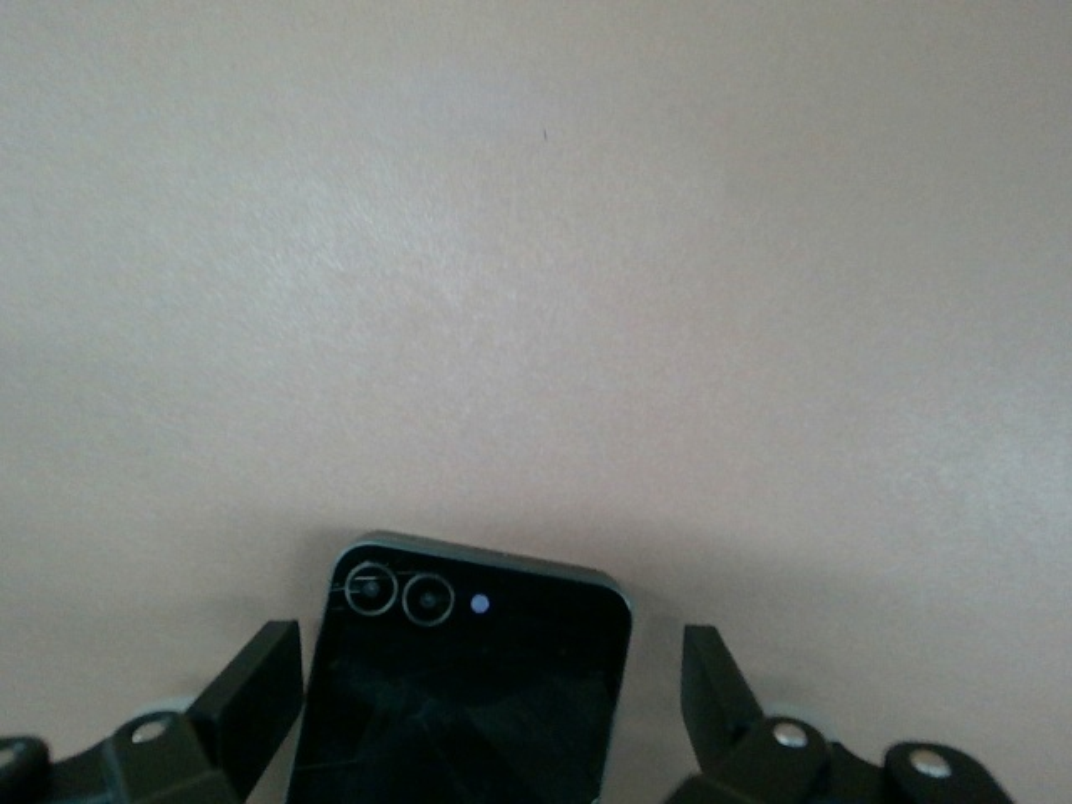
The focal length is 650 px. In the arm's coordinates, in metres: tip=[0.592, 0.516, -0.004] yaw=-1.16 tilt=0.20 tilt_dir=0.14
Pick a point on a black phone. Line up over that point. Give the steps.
Black phone: pixel (471, 665)
Spot straight below the gripper: (497, 640)
Offset right in the picture ≈ -0.006 m
Offset up in the picture ≈ -0.002 m
Picture right, in the arm's axes = (cos(yaw), sin(yaw)) = (cos(-1.16), sin(-1.16)) = (0.399, -0.917)
Picture up, in the arm's axes = (-sin(yaw), cos(yaw)) = (0.917, 0.399)
Move = offset right × picture right + offset up × picture up = -0.006 × (0.399, -0.917) + (-0.002) × (0.917, 0.399) = (-0.004, 0.005) m
Target = tip + move = (0.592, 0.516) + (-0.004, 0.005) = (0.588, 0.521) m
Distance to move = √((-0.004)² + 0.005²) = 0.006 m
Already lined up (within 0.02 m)? 0.006 < 0.02, so yes
